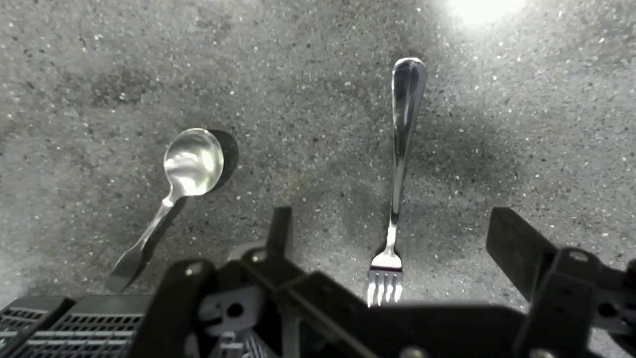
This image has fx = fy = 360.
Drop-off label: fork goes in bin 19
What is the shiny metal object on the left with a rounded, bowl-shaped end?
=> Spoon
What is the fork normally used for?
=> It is used for picking up food to eat.
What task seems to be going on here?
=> Picking up cutlery
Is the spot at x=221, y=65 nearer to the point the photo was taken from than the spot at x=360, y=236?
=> yes
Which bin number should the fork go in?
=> Bin 19
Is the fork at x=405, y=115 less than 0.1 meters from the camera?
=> no
